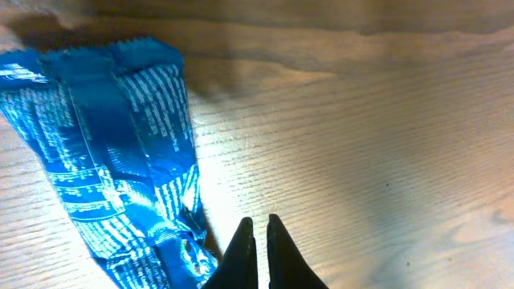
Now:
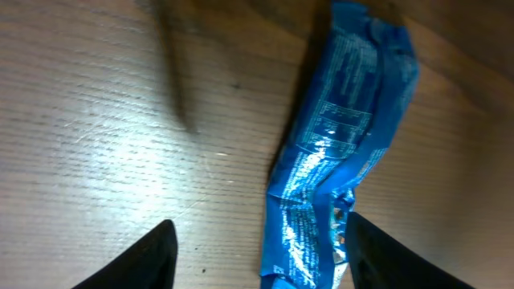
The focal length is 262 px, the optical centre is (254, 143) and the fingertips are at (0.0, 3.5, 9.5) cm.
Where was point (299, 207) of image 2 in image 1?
[133, 258]
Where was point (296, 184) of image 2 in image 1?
[106, 244]
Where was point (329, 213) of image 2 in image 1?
[179, 246]
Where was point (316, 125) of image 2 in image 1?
[62, 195]
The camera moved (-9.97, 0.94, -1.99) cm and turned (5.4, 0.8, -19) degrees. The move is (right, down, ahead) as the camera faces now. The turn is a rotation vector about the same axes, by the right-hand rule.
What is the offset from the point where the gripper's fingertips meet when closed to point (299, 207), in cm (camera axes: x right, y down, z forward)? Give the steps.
In image 1: (133, 258)
Lens distortion: small
With the camera's turn undone = (133, 258) rotated by (-5.4, -0.8, 19) degrees = (87, 240)
Parallax in x = 87 - 299 = -212 px
Pixels from centre = 87 - 254 = -167 px
Depth = (focal length * move right - pixels from centre * move ahead) / parallax = (262 * (-9.97) - (-167) * (-1.99)) / (-212) = (-2612.14 - 332.33) / (-212) = -2944.47 / (-212) = 13.9 cm
Right of the camera = (x - centre x) * depth / focal length = (299 - 254) * 13.9 / 262 = 2.4 cm
Down from the camera = (y - centre y) * depth / focal length = (207 - 143) * 13.9 / 262 = 3.4 cm
Offset = (right, down, depth) - fingertips = (2.4, 3.4, 13.9) - (0.0, 3.5, 9.5) = (2.4, -0.1, 4.4) cm
Would the fingertips close on that exact spot? no
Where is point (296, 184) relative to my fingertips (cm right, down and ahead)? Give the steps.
In image 1: (106, 244)
Lens distortion: small
With the camera's turn undone = (106, 244) rotated by (-5.4, -0.8, 19) degrees = (66, 216)
Parallax in x = 66 - 296 = -230 px
Pixels from centre = 66 - 254 = -188 px
Depth = (focal length * move right - pixels from centre * move ahead) / parallax = (262 * (-9.97) - (-188) * (-1.99)) / (-230) = (-2612.14 - 374.12) / (-230) = -2986.26 / (-230) = 13.0 cm
Right of the camera = (x - centre x) * depth / focal length = (296 - 254) * 13.0 / 262 = 2.1 cm
Down from the camera = (y - centre y) * depth / focal length = (184 - 143) * 13.0 / 262 = 2.0 cm
Offset = (right, down, depth) - fingertips = (2.1, 2.0, 13.0) - (0.0, 3.5, 9.5) = (2.1, -1.5, 3.5) cm
Would the fingertips close on that exact spot? no
